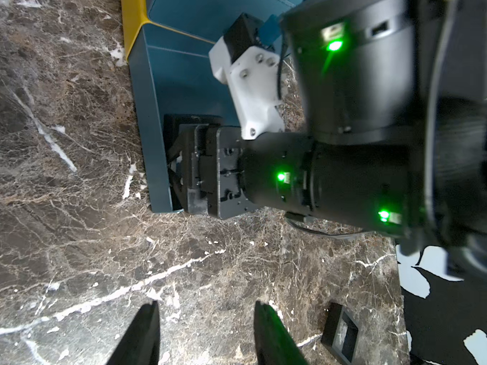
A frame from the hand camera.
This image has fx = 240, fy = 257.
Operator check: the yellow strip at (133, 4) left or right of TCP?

Left!

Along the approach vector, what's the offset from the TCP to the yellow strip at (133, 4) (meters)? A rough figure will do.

Approximately 0.23 meters.

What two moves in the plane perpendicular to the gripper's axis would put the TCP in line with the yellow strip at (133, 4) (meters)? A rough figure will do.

Left: 0.08 meters / up: 0.13 meters.

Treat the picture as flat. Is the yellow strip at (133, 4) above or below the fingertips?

Above.

